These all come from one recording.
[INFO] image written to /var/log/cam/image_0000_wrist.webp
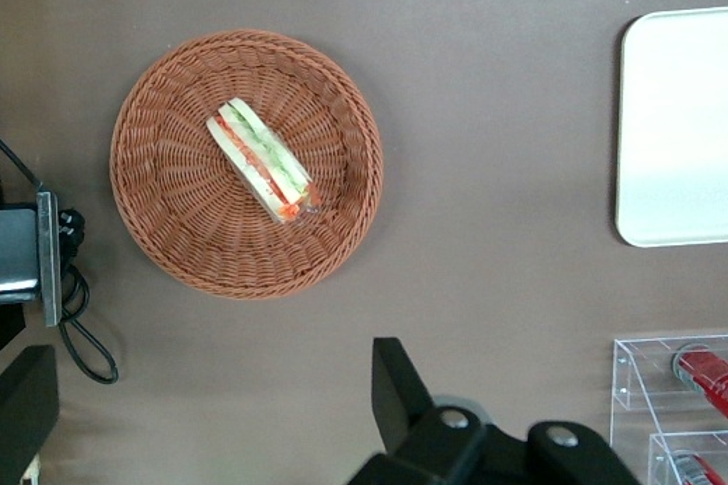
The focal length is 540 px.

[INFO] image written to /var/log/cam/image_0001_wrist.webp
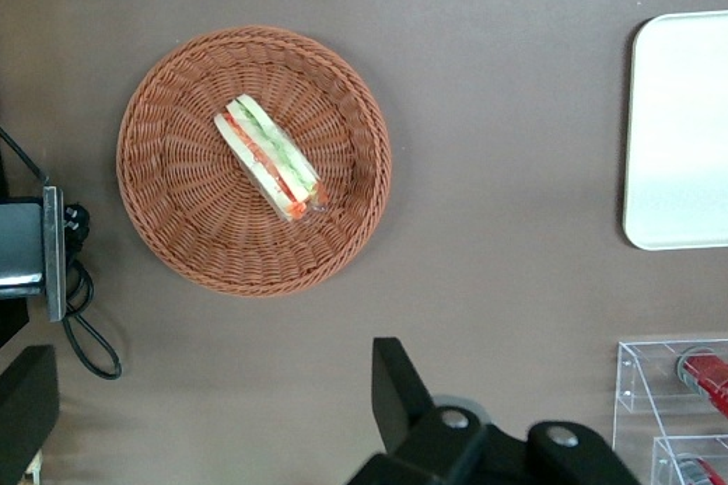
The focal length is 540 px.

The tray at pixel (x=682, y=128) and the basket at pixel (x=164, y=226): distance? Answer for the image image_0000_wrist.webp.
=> 0.595 m
